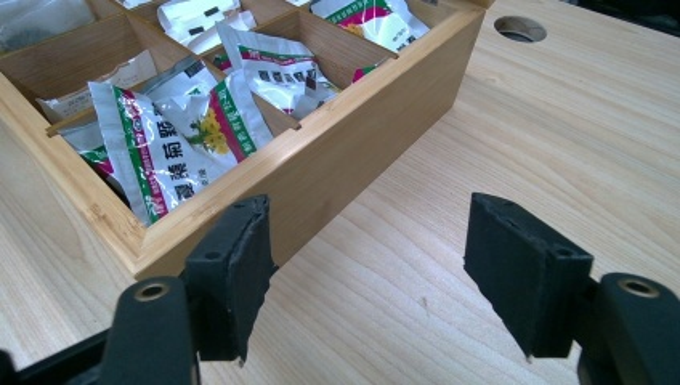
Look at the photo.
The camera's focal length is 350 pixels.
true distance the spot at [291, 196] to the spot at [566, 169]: 19.2cm
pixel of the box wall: [337, 161]
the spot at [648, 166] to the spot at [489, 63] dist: 14.1cm
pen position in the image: not in frame
